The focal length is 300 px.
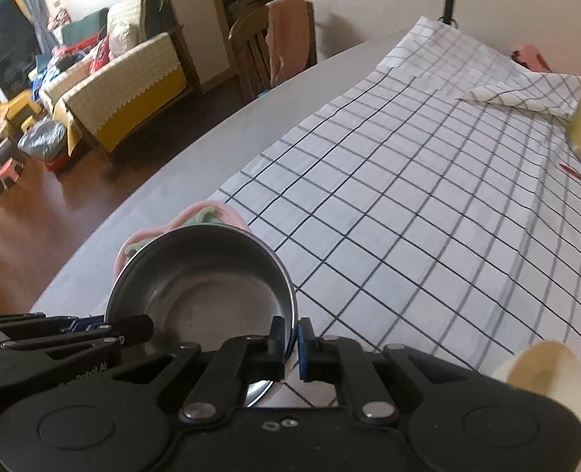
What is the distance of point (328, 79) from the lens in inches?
20.63

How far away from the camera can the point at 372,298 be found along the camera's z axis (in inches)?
11.38

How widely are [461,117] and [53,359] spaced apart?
58.5 cm

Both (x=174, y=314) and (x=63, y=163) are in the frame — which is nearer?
(x=174, y=314)

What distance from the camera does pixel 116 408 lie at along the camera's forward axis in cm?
4.9

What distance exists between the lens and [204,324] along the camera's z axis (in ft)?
0.598

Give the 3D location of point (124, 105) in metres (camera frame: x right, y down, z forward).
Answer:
(-0.979, -0.791, 1.483)

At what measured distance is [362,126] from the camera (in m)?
0.432

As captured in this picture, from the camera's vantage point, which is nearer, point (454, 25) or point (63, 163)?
point (454, 25)

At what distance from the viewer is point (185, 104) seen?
194.7 cm

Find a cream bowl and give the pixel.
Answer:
[549,373]

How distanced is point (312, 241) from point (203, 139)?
0.265 metres

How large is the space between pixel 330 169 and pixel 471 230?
0.197 meters

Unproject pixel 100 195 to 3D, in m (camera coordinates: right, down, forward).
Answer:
(-1.147, -0.261, 1.560)

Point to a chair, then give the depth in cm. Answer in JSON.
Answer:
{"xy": [257, 52], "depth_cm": 89.5}

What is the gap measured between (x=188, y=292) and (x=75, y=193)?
1.999 metres

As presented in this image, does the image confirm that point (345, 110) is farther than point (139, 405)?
Yes

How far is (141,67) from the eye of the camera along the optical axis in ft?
4.668

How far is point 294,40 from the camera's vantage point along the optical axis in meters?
0.958
